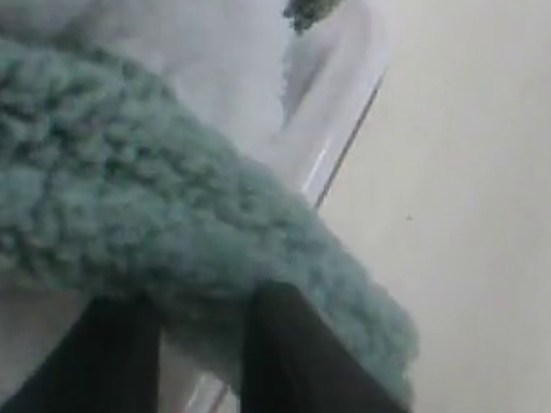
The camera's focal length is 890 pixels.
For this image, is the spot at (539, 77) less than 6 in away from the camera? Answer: no
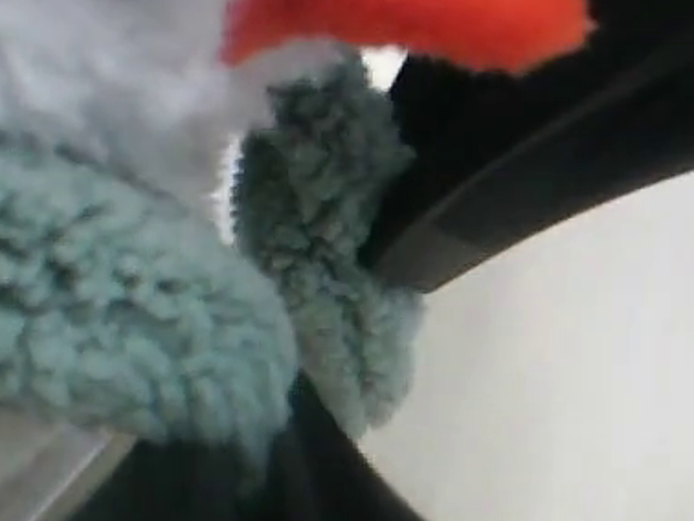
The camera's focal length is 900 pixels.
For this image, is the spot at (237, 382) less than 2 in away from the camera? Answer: no
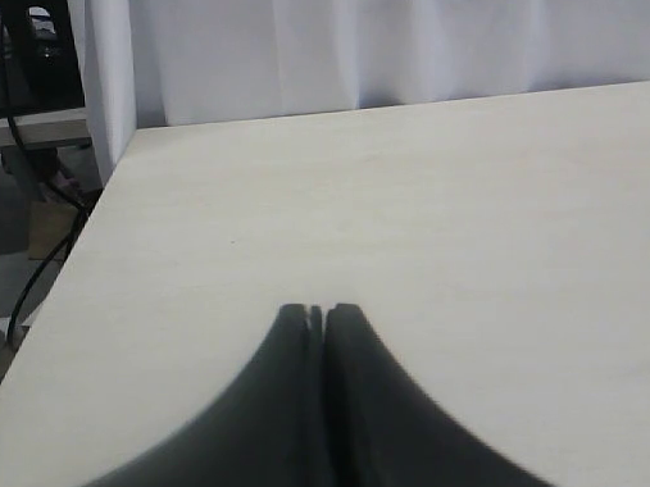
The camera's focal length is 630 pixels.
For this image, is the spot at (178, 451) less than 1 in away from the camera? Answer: no
